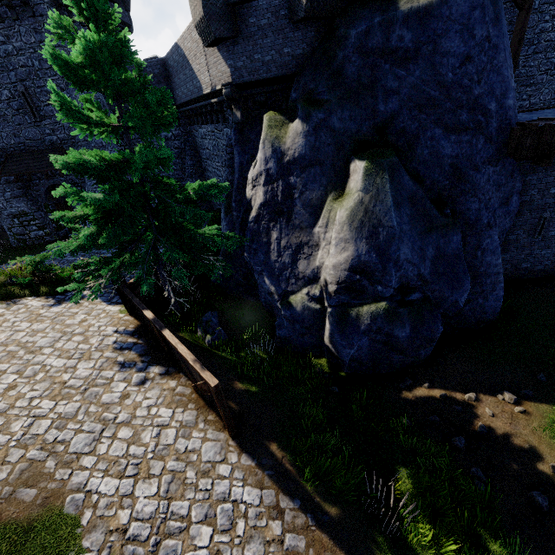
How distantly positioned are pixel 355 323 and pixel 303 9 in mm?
9669

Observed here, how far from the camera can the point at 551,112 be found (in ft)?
34.7

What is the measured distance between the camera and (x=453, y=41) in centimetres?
812

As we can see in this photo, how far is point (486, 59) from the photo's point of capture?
827 centimetres

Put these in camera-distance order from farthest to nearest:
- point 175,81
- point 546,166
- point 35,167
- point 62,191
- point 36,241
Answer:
point 36,241 → point 35,167 → point 175,81 → point 546,166 → point 62,191

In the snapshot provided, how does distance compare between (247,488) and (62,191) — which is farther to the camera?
(62,191)

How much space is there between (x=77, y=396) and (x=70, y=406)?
27cm

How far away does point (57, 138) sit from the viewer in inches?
762

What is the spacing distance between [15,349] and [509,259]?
685 inches

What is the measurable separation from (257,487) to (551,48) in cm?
2132

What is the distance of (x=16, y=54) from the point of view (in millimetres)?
16922

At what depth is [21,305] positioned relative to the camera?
10.0 metres

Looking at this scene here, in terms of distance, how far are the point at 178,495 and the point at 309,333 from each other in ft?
18.7

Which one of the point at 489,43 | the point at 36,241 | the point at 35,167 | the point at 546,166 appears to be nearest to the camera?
the point at 489,43

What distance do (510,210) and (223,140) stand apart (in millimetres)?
12894

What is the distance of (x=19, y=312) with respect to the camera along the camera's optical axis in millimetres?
9656

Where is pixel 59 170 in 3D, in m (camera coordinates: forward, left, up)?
(19.47, 15.30, 7.51)

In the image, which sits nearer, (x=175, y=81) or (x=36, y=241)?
(x=175, y=81)

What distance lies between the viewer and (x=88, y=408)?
6691mm

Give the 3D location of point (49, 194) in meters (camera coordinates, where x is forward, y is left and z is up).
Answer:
(21.92, 17.98, 6.54)

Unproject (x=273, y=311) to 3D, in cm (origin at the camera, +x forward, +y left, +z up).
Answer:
(1086, 15, -134)

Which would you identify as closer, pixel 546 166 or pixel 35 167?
pixel 546 166

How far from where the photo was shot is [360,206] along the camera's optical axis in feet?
26.6
